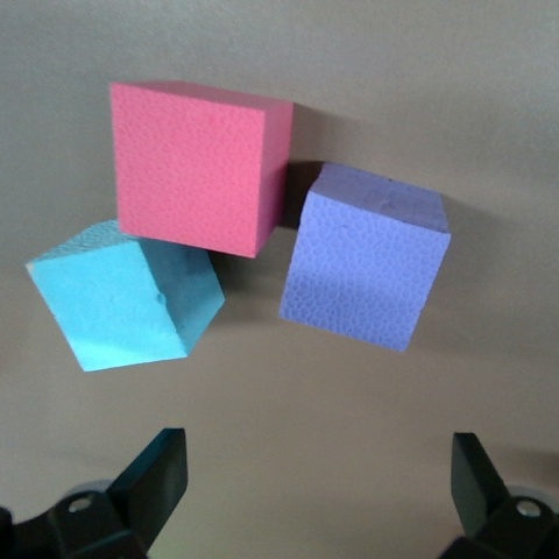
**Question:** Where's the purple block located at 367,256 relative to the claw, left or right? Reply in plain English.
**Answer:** Relative to the end effector, the purple block located at 367,256 falls on the right.

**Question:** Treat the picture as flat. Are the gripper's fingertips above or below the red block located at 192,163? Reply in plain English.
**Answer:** The gripper's fingertips appear below the red block located at 192,163 in the picture.

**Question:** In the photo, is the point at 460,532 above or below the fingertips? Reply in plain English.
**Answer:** The point at 460,532 appears below the fingertips in the photo.

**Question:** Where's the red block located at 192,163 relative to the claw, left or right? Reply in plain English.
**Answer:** Relative to the end effector, the red block located at 192,163 falls on the left.

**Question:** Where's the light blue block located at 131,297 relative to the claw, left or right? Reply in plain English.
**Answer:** Relative to the end effector, the light blue block located at 131,297 falls on the left.

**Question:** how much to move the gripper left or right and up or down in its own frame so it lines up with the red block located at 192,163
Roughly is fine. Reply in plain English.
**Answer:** The alignment correction needed for the red block located at 192,163 in gripper coordinates is 5cm left and 11cm up.

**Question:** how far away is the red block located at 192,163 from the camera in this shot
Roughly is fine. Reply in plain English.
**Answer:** Along the camera's viewing axis, the red block located at 192,163 is 18cm out.

